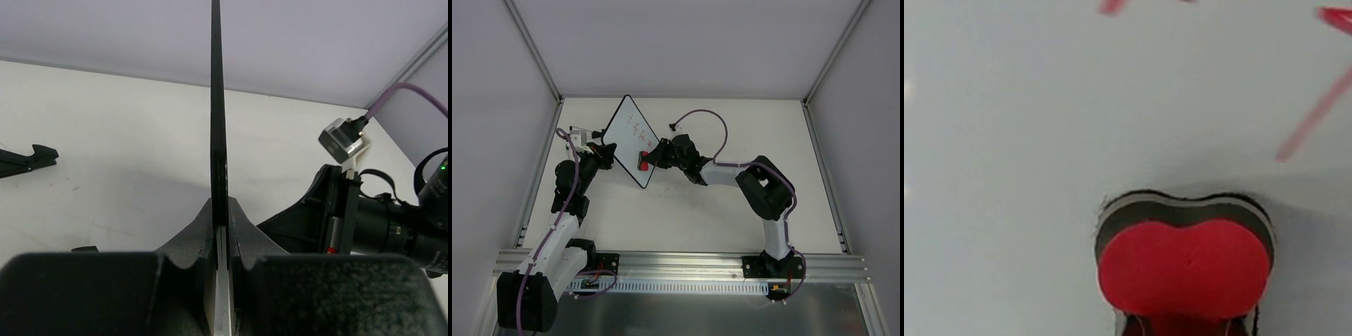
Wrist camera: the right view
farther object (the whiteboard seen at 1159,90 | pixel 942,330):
Pixel 942,330.
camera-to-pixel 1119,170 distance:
15.5 centimetres.
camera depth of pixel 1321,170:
15.5 centimetres.
